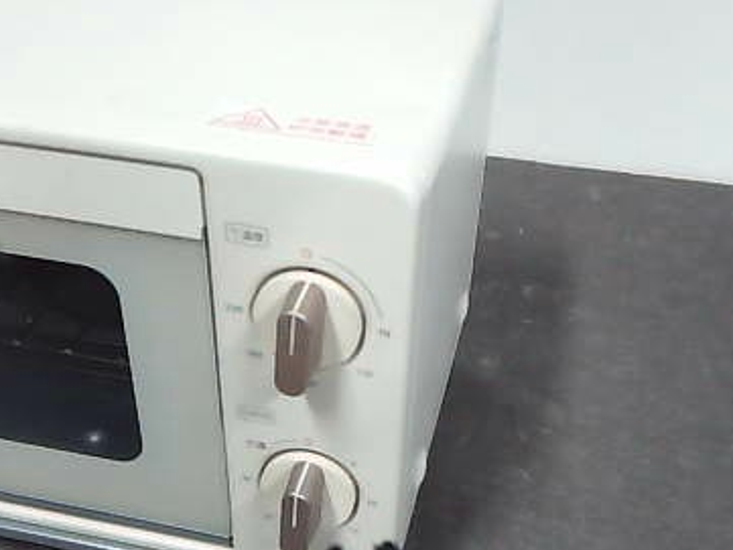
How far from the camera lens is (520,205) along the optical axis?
675mm

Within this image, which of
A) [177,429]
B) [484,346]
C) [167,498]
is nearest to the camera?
[177,429]

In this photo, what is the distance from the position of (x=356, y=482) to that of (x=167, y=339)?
0.082m

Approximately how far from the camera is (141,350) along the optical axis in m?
0.309

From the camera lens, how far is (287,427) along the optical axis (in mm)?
307

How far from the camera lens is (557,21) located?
0.684m

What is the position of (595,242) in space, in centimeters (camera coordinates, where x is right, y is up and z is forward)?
(15.7, 2.2, 63.4)

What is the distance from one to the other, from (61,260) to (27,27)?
0.100 metres

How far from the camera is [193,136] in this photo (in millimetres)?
268

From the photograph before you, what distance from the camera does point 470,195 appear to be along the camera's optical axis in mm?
397

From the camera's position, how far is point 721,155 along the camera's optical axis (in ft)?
2.317

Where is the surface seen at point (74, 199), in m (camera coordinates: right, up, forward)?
(-0.088, 0.022, 0.278)

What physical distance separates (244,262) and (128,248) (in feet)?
0.127

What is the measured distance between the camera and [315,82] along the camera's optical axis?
30.7 centimetres

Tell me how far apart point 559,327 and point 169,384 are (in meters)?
0.297

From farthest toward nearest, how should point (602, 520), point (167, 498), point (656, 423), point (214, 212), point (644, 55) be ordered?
point (644, 55)
point (656, 423)
point (602, 520)
point (167, 498)
point (214, 212)

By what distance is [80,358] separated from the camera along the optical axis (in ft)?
1.044

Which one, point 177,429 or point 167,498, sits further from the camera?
point 167,498

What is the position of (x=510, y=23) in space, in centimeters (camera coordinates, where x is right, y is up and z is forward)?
(10.5, 18.4, 69.2)

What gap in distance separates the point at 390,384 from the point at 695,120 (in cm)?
49.6

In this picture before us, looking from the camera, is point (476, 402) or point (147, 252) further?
point (476, 402)

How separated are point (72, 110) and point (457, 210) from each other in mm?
147

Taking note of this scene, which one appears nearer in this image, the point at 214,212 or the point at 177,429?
the point at 214,212
